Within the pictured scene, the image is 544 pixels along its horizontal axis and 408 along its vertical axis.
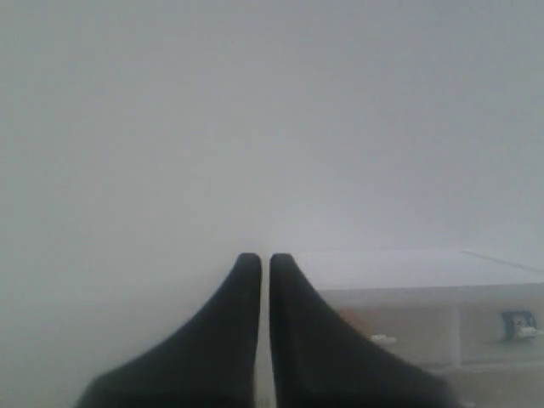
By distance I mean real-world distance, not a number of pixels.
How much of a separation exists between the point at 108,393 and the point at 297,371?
0.97 inches

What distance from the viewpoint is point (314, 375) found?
60mm

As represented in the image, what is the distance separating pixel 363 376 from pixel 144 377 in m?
0.03

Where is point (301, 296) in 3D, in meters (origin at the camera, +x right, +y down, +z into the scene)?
(0.007, 0.024, 0.089)

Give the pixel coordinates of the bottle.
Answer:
(517, 323)

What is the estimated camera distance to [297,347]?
0.07m

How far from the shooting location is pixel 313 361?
6.4 cm

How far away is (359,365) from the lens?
6.3cm

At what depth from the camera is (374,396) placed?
0.05 metres

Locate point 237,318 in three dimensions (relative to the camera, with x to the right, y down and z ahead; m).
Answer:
(-0.006, 0.025, 0.079)

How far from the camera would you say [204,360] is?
0.207ft

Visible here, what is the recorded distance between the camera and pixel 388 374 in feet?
0.20

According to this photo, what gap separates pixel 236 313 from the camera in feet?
0.28
